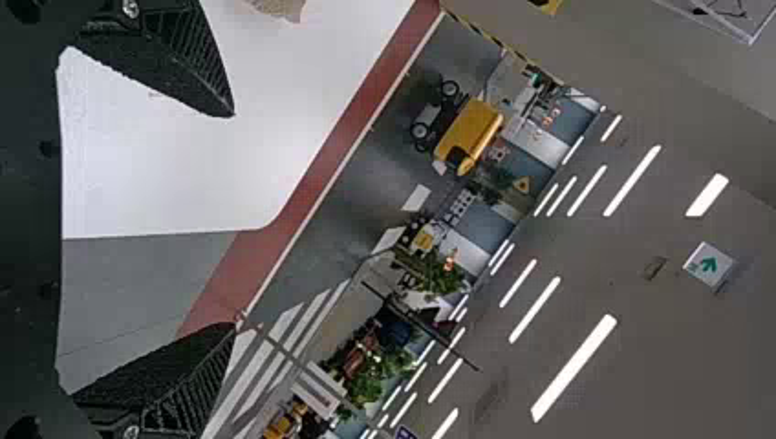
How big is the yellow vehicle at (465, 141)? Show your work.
Real span ≈ 69.9 cm
Edge pixels: (450, 164), (489, 107)
Apparent span = sqrt((489 - 450)^2 + (164 - 107)^2) = 69 px
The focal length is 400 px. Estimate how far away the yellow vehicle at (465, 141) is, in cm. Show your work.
Depth = focal length * real span / apparent span = 400 * 69.9 / 69 = 405.2 cm
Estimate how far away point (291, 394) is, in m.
7.837
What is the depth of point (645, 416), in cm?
257.1
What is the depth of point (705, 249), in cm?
268.3
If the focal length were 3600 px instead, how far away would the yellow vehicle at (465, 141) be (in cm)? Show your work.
Depth = focal length * real span / apparent span = 3600 * 69.9 / 69 = 3647.0 cm
